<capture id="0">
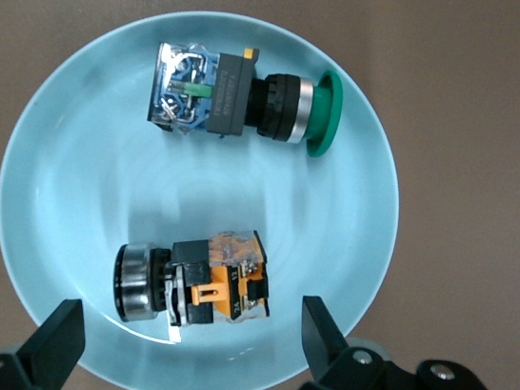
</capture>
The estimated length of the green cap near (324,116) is 36 millimeters.
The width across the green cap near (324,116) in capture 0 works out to 12 millimeters.
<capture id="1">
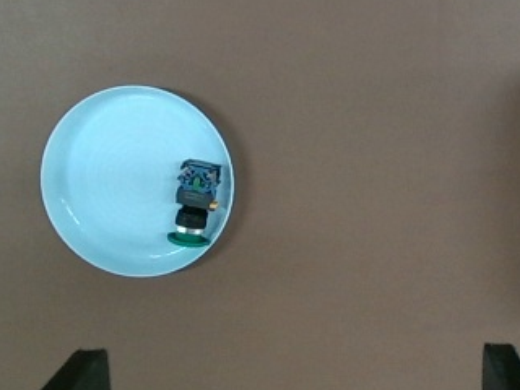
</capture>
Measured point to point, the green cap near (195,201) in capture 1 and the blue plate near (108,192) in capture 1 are 98 millimeters apart.
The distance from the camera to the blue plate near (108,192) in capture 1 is 614 millimeters.
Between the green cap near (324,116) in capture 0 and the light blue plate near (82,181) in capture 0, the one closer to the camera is the green cap.
